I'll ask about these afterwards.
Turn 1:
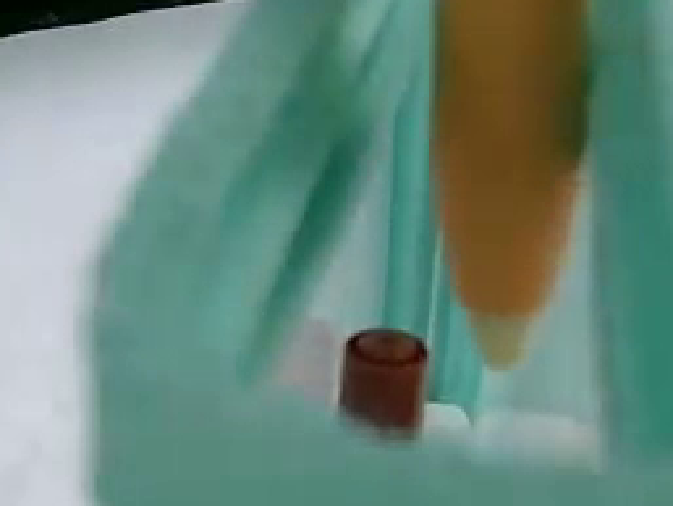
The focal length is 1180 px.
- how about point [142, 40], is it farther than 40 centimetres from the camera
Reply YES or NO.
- YES
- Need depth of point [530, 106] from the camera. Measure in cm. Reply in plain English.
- Around 10.2 centimetres.
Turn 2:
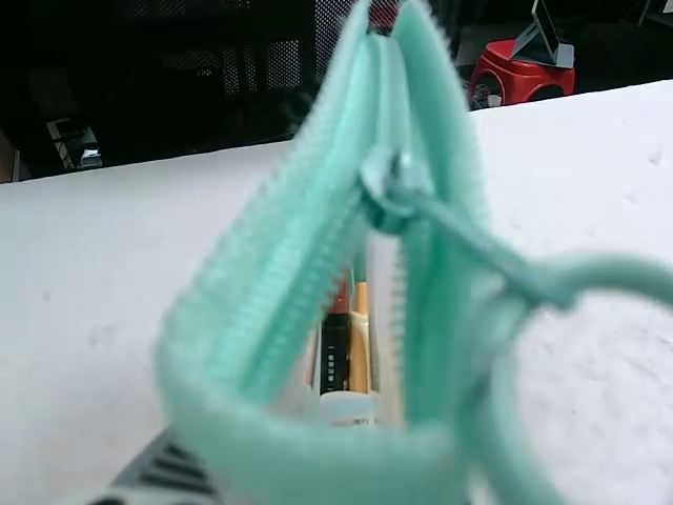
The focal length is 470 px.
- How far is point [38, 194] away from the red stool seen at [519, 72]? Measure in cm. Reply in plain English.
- roughly 150.7 centimetres
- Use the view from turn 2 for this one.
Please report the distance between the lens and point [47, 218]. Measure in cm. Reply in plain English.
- I'd estimate 39.7 centimetres.
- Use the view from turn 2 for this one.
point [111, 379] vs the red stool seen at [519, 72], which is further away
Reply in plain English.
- The red stool seen at [519, 72] is the more distant one.
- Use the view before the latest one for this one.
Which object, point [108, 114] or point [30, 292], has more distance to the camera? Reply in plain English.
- My answer is point [108, 114].
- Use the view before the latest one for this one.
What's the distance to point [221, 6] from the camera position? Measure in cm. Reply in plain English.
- Maybe 50.1 centimetres.
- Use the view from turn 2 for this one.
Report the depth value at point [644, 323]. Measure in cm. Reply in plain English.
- Roughly 32.1 centimetres.
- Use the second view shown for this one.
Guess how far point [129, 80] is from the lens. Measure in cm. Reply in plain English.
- It's about 55.8 centimetres away.
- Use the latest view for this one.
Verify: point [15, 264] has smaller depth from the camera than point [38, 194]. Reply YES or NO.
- YES
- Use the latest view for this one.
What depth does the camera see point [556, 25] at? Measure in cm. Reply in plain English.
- Around 156.7 centimetres.
